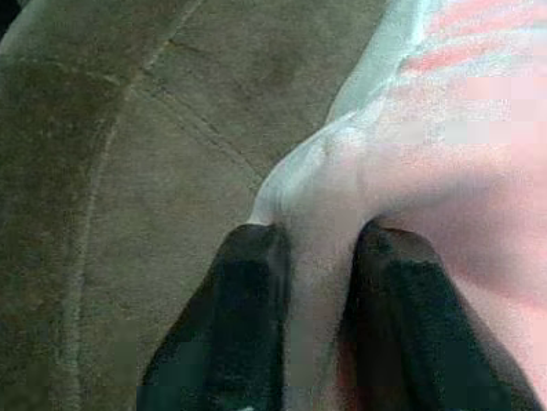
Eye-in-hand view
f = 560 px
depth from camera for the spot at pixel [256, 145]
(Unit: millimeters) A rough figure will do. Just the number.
242

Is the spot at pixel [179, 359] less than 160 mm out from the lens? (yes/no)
yes

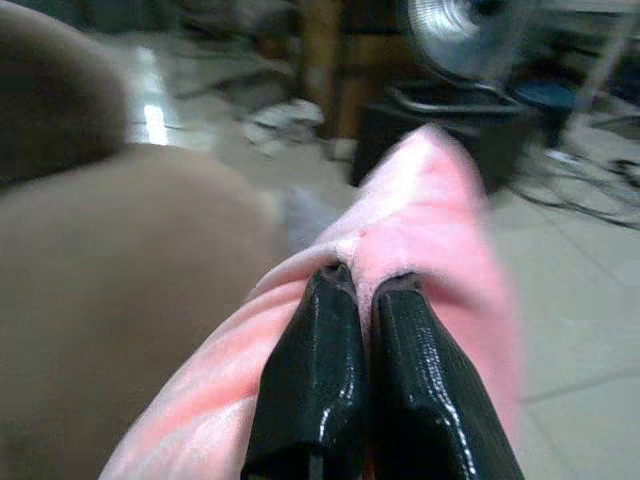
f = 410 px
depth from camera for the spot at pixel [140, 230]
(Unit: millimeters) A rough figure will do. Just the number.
612

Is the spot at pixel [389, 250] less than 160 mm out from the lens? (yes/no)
yes

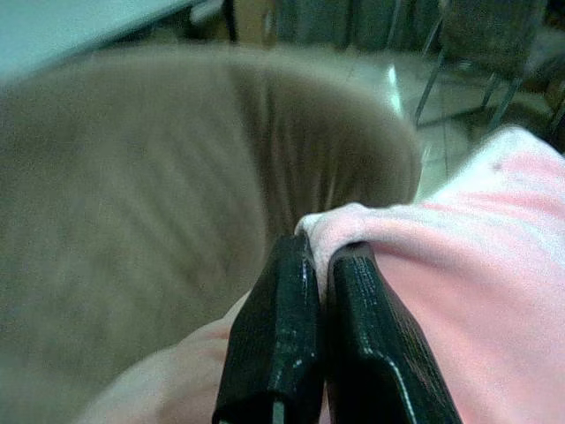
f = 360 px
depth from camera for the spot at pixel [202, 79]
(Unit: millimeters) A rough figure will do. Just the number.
500

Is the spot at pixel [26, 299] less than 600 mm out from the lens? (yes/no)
yes

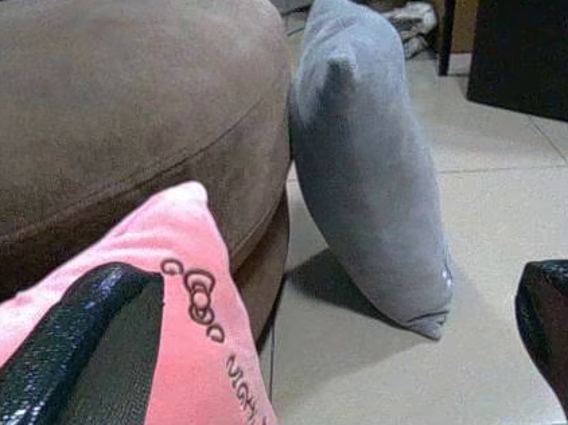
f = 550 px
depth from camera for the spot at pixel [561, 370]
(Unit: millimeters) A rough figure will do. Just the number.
89

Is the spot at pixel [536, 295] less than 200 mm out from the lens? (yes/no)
yes

